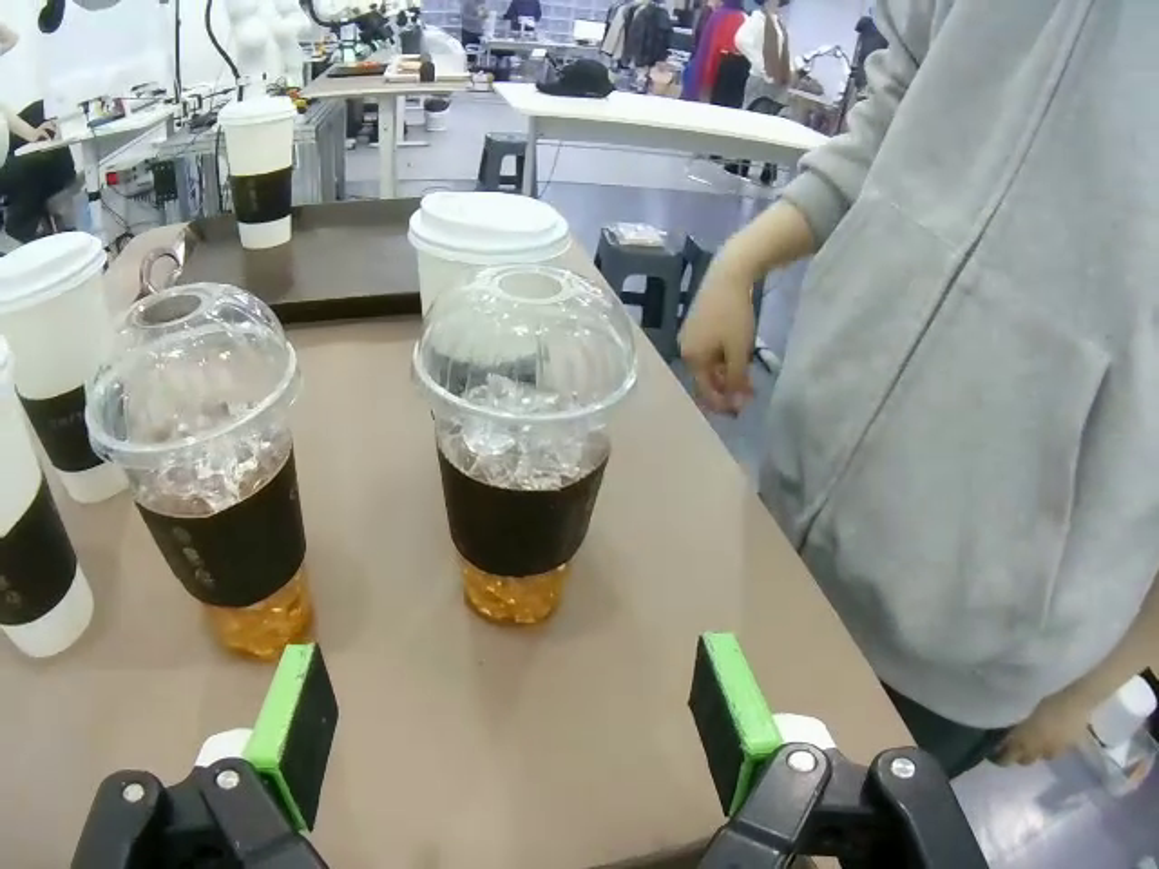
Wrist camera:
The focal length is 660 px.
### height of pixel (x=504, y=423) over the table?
0.139 m

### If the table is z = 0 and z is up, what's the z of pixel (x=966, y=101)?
0.278 m

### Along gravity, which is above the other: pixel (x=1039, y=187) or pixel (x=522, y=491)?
pixel (x=1039, y=187)

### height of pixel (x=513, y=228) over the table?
0.164 m

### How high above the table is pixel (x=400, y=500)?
0.000 m

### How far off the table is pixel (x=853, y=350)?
0.102 m

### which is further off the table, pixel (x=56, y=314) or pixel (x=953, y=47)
pixel (x=953, y=47)

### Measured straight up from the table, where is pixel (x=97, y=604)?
0.000 m

